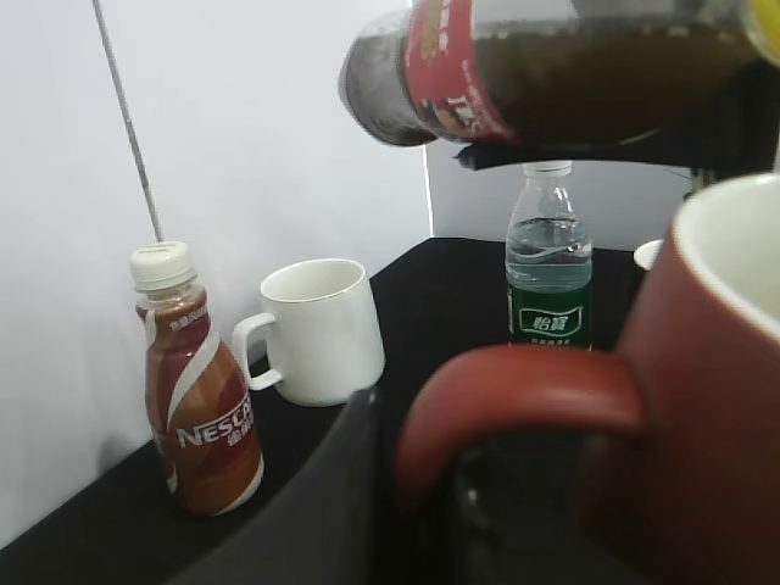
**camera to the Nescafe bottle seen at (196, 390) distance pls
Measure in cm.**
33.4 cm

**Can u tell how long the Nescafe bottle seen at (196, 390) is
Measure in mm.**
161 mm

